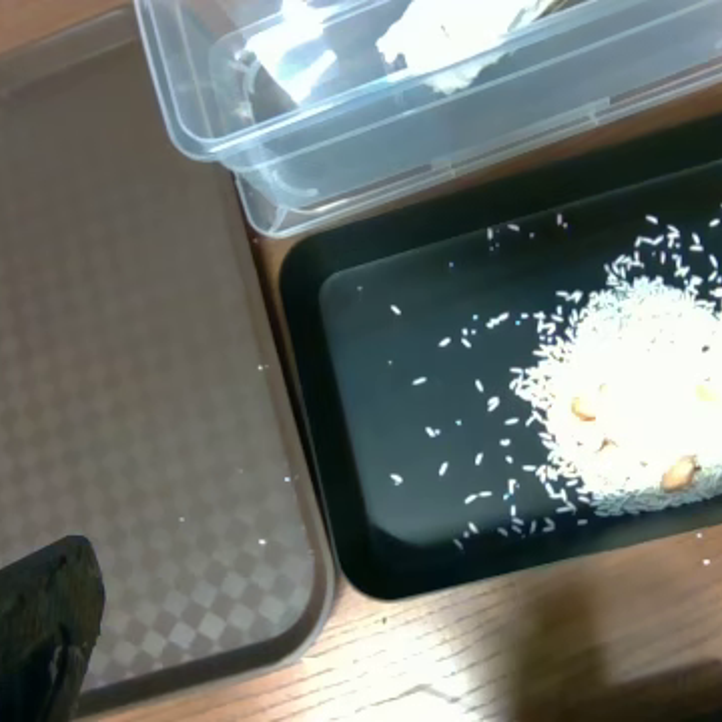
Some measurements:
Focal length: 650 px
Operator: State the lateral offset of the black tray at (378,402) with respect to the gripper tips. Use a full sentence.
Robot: To be in line with the black tray at (378,402), the fingertips should slide 2.1 cm left.
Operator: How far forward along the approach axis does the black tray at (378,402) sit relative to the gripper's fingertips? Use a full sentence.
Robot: The black tray at (378,402) lies ahead of the gripper tips, along the gripper axis, by 24.0 cm.
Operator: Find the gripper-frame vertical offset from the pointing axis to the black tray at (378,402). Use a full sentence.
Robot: The up/down move of the end effector in its own frame that lines it up with the black tray at (378,402) is 9.7 cm down.
